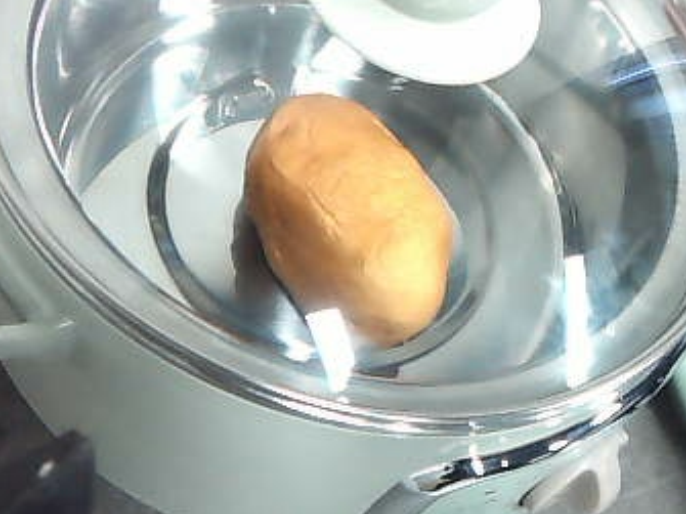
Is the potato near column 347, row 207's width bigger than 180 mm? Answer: No.
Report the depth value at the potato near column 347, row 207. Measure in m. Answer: 0.296 m.
